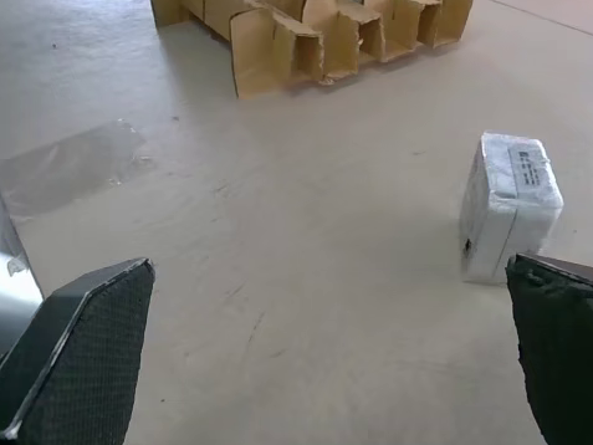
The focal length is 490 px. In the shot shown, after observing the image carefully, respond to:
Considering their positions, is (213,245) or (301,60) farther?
(301,60)

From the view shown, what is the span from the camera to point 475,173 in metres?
0.194

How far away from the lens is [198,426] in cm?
14.0

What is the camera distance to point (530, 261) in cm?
9.4

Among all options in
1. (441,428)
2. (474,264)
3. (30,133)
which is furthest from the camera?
(30,133)

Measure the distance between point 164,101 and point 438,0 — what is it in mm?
185

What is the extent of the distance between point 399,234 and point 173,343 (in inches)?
3.88

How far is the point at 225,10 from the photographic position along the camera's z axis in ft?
1.022

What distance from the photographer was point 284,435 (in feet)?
0.455

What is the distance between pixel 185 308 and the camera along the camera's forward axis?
0.574 feet

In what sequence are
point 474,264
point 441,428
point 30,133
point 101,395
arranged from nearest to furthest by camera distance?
point 101,395 < point 441,428 < point 474,264 < point 30,133

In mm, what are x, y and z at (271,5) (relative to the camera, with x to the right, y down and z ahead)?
(-16, -138, 316)

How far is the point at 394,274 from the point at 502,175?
0.051 m

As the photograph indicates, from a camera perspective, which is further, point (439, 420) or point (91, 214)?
point (91, 214)

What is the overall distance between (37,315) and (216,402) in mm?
88

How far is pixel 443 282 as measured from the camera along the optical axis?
18.1 cm

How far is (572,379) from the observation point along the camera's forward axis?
3.00 inches

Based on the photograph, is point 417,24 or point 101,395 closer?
point 101,395

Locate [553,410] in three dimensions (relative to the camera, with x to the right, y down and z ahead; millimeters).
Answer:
(43, 31, 81)

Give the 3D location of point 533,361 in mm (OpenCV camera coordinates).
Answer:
(43, 25, 89)

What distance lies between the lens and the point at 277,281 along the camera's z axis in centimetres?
18.4

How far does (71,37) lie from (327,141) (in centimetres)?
23.1

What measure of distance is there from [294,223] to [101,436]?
0.143 m
